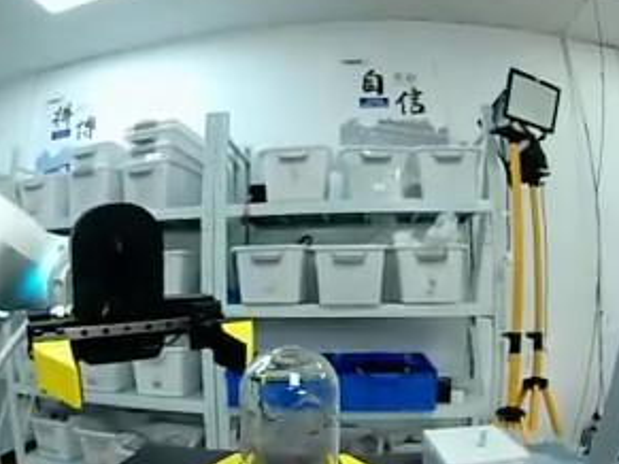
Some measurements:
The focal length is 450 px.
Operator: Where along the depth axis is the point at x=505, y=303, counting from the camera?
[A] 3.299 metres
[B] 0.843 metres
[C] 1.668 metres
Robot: C
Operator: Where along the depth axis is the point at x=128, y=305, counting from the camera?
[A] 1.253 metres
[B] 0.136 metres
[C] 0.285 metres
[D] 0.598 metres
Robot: C
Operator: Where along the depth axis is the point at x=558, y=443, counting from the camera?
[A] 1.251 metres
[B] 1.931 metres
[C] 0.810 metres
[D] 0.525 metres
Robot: D
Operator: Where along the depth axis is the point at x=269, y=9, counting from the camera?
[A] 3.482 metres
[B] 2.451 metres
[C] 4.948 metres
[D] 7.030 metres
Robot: B
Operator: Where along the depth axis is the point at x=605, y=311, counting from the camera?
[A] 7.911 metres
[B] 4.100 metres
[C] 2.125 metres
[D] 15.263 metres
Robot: C
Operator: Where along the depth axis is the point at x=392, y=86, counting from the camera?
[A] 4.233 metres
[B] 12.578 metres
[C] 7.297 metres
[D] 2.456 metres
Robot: D
